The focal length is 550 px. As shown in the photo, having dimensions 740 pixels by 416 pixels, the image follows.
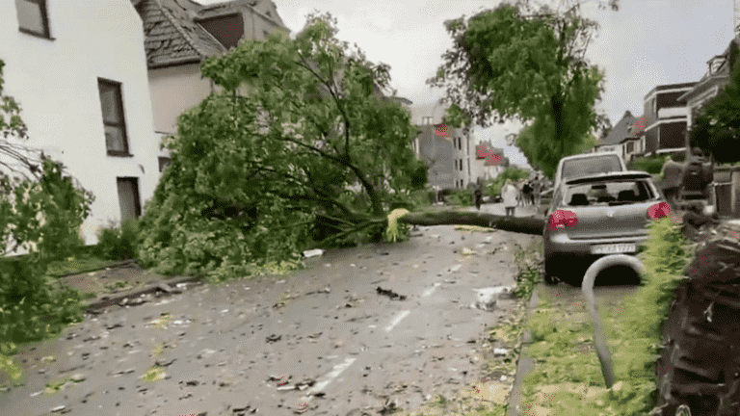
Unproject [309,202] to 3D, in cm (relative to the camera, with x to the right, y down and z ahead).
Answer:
(-154, -14, 1402)

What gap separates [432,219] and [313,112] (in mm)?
10036

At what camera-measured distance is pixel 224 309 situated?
29.8 feet

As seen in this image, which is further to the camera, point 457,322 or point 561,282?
point 561,282

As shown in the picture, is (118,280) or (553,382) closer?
(553,382)

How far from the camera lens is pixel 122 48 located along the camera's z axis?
57.7ft

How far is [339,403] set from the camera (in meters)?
4.77

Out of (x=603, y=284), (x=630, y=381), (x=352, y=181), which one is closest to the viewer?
(x=630, y=381)

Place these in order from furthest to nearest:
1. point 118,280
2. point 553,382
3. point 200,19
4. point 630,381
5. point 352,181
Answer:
point 200,19 → point 352,181 → point 118,280 → point 553,382 → point 630,381

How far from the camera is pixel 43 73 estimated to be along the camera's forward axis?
1459cm

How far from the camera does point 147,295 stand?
1107 cm

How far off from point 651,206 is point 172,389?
7.06 metres

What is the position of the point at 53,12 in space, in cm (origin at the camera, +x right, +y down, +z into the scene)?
(-870, -539, 1509)

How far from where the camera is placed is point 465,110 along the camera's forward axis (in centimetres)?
3125

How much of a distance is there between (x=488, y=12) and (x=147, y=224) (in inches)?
742

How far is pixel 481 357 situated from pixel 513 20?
19725 millimetres

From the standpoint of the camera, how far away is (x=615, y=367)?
2805 mm

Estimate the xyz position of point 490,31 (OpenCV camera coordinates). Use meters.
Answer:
(5.61, -8.20, 25.45)

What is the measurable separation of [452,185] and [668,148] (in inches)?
1029

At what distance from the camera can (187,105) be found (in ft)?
80.9

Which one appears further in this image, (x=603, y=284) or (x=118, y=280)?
(x=118, y=280)

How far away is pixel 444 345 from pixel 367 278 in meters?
5.00

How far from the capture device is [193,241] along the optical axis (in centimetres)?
1216
